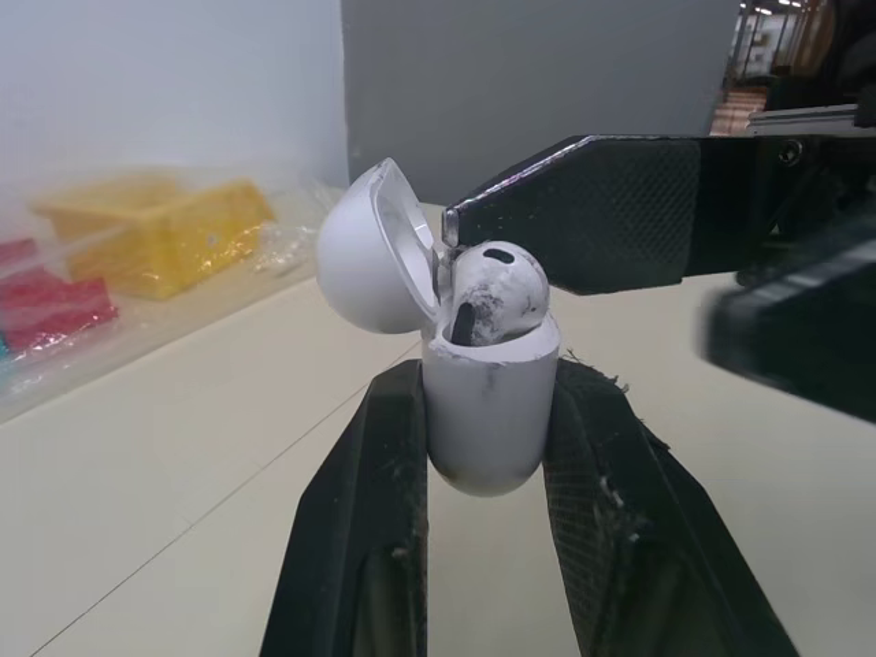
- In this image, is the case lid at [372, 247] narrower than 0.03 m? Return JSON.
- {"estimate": true}
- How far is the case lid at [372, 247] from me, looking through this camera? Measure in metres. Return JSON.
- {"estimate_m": 0.07}
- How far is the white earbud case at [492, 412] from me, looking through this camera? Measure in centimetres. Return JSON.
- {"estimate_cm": 7}
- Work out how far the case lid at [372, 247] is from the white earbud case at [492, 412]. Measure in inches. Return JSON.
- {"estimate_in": 1}
